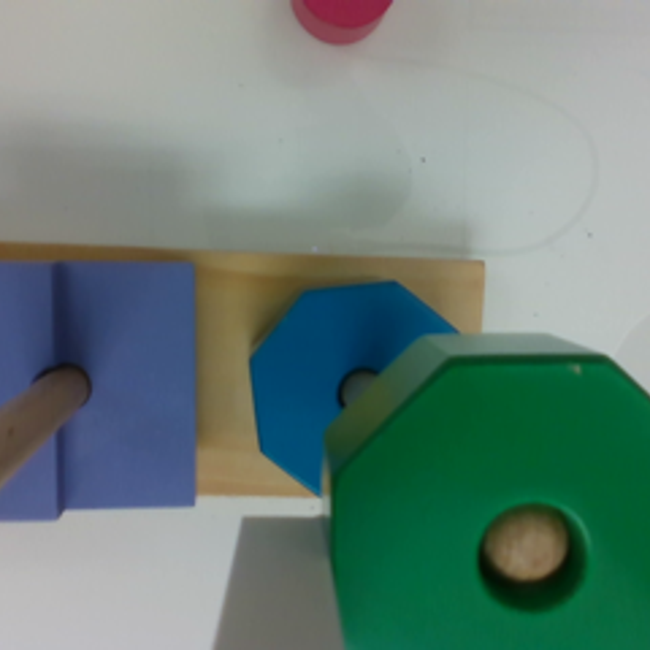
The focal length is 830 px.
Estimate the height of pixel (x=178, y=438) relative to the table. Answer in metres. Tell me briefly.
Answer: It's 0.051 m up.
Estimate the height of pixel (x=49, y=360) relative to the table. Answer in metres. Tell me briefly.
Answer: Its height is 0.059 m.
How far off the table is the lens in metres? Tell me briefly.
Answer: The camera is at 0.306 m.
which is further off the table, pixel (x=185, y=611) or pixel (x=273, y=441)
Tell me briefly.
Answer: Pixel (x=273, y=441) is higher.
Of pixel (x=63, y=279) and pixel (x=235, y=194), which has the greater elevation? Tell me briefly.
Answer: It's pixel (x=63, y=279).
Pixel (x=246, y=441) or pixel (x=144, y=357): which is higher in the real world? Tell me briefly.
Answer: It's pixel (x=144, y=357).
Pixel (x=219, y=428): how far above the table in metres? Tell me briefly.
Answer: Its height is 0.019 m.
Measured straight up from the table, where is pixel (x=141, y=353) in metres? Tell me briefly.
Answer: Its height is 0.051 m.
